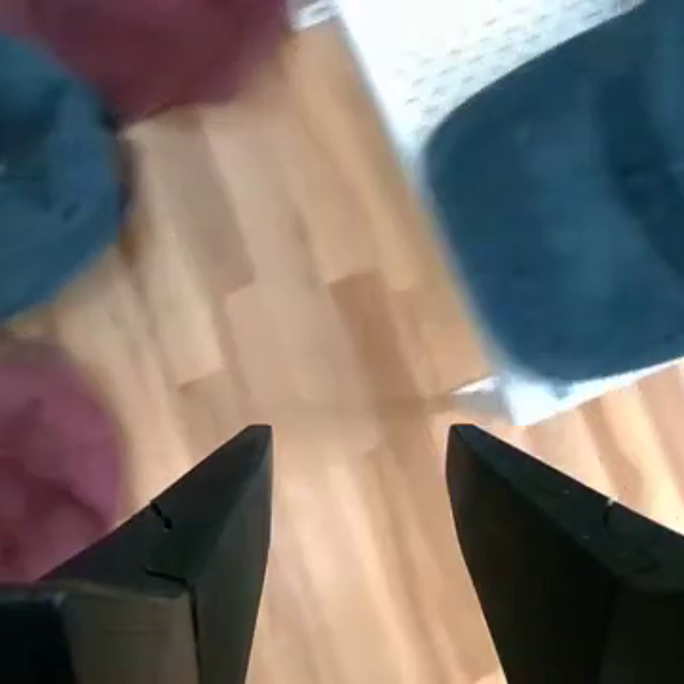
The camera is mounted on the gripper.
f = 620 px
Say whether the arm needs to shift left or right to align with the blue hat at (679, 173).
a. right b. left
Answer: a. right
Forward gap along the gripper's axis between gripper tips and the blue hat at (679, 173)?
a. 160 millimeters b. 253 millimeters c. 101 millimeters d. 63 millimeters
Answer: a. 160 millimeters
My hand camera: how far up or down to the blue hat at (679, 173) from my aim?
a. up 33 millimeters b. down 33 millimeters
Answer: a. up 33 millimeters
